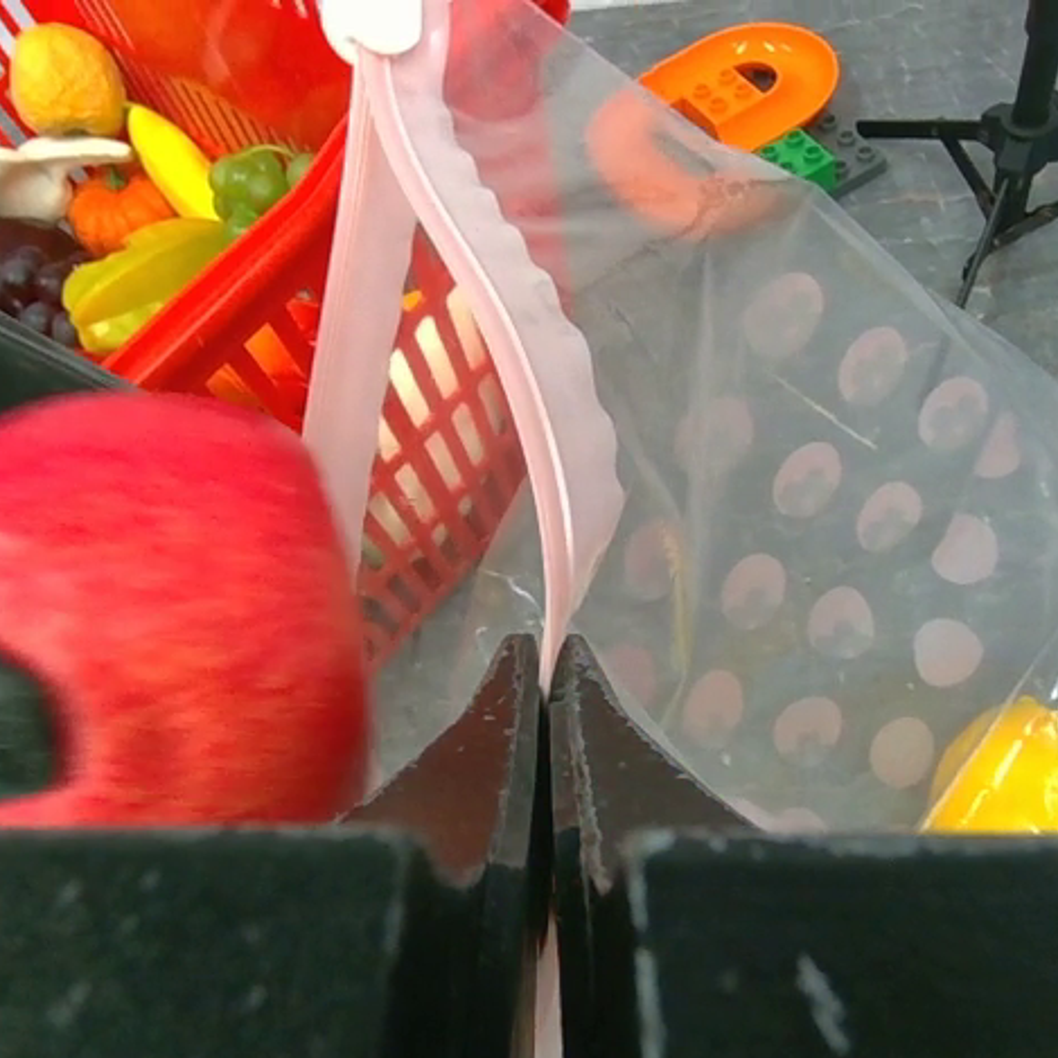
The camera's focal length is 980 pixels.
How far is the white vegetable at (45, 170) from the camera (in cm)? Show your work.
Actual span ≈ 4.5 cm
Endpoints: (45, 138), (45, 222)
Apparent span = 222 - 138 = 84 px
Depth = focal length * actual span / apparent span = 980 * 4.5 / 84 = 52.5 cm
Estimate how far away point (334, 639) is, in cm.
12.2
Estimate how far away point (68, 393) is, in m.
0.148
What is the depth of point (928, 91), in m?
0.532
